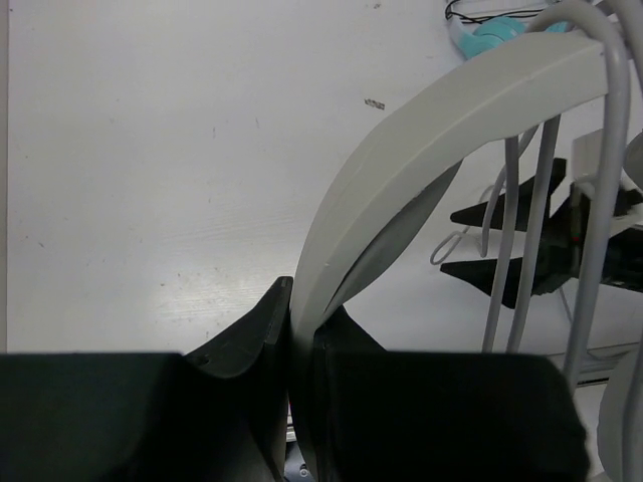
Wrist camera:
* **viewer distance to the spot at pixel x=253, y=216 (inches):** 22
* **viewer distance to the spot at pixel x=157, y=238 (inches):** 21
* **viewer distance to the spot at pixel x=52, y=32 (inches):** 24
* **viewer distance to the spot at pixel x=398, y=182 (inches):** 3
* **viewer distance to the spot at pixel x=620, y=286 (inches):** 13
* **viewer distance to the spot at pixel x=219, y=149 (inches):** 22
